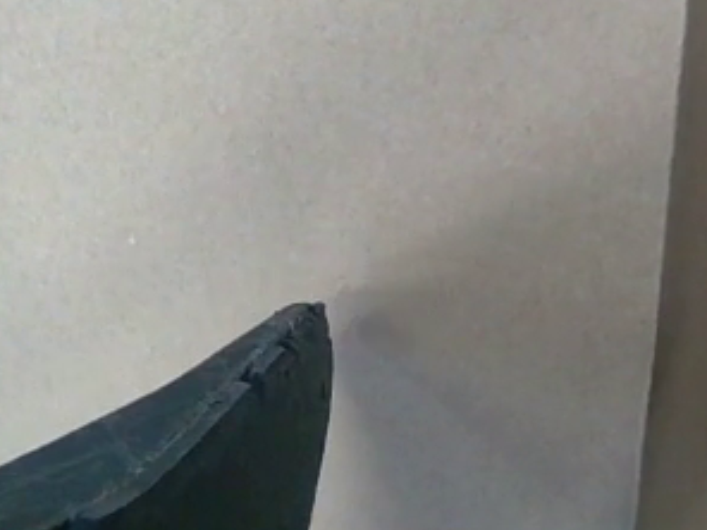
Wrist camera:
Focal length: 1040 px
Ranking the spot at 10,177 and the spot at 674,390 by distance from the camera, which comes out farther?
the spot at 10,177
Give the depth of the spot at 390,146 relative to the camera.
14.5 centimetres
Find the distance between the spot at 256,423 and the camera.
11.8 centimetres
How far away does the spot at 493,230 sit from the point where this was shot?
14.1 centimetres
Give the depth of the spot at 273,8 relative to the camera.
14.8 centimetres
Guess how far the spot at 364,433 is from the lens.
16.4 centimetres
